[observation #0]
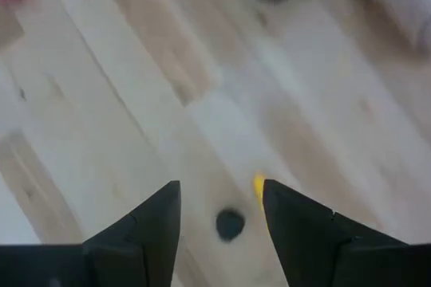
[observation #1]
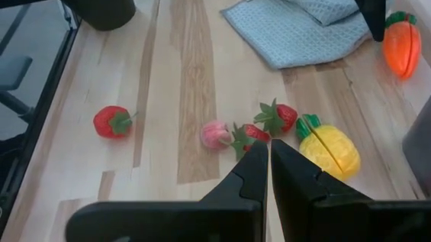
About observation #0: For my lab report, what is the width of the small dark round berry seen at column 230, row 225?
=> 2.4 centimeters
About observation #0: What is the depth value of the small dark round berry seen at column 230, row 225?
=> The small dark round berry seen at column 230, row 225 sits about 22.4 centimeters away.
